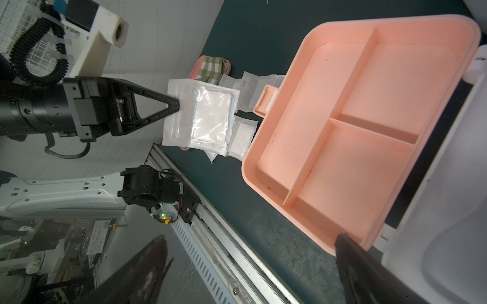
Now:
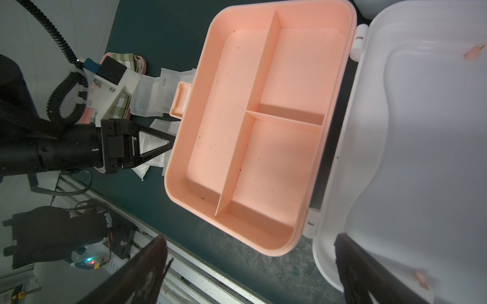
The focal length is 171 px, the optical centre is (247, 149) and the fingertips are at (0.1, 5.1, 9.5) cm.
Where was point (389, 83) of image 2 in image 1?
out of view
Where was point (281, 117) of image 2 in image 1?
[367, 129]
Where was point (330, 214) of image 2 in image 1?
[407, 236]
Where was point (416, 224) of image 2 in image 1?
out of view
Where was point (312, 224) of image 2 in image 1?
[386, 239]
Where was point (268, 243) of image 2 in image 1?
[329, 243]
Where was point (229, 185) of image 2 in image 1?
[298, 182]
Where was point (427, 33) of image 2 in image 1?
out of view
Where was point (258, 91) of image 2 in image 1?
[342, 101]
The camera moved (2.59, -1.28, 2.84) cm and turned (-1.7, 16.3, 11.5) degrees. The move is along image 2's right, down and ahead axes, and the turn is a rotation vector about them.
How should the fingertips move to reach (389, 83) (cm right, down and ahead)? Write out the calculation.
In image 1: out of view, so can't triangulate
Depth by eye ≈ 15.2 cm
Right of the camera ≈ 12.6 cm
Down from the camera ≈ -5.4 cm
From the fingertips = (right, down, depth) − fingertips = (12.6, -5.4, 15.2) − (0.1, 5.1, 9.5) = (12.5, -10.5, 5.7) cm
Between the fingers? no
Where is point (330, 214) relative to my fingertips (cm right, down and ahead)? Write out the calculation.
In image 1: (407, 236)
Lens distortion: small
With the camera's turn undone = (407, 236) rotated by (1.7, -16.3, -11.5) degrees = (342, 191)
Disparity in y = 191 − 214 = -23 px
Pixels from centre = 191 − 149 = 42 px
Depth = (focal length × move down − pixels from centre × move ahead) / disparity = (171 × (-1.28) − 42 × 2.84) / (-23) = (-218.88 − 119.28) / (-23) = -338.16 / (-23) = 14.7 cm
Right of the camera ≈ 7.1 cm
Down from the camera ≈ 5.3 cm
From the fingertips = (right, down, depth) − fingertips = (7.1, 5.3, 14.7) − (0.1, 5.1, 9.5) = (7.0, 0.2, 5.2) cm
Between the fingers? no
